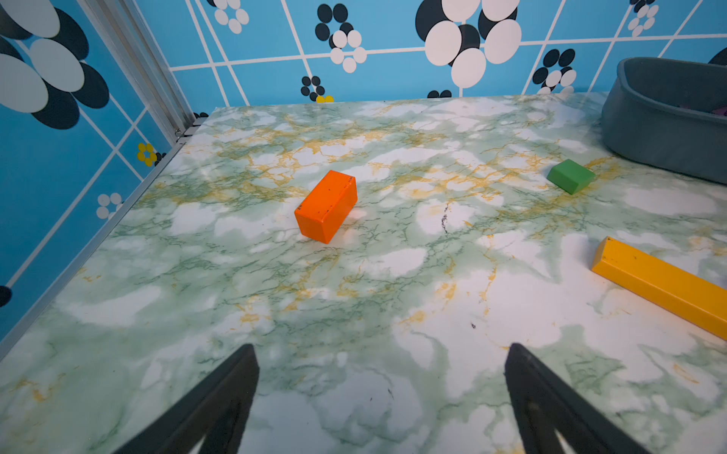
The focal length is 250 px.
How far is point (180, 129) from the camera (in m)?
0.391
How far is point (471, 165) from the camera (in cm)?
30.4
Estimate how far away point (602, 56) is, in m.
0.408
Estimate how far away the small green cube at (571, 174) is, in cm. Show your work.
Physical size ~ 3.2 cm
Endpoints: (563, 189), (578, 164)
Size in the image = sqrt((578 - 563)**2 + (189 - 164)**2) = 29 px
Distance from the camera = focal length * physical size / size in the image = 250 * 3.2 / 29 = 27.6 cm
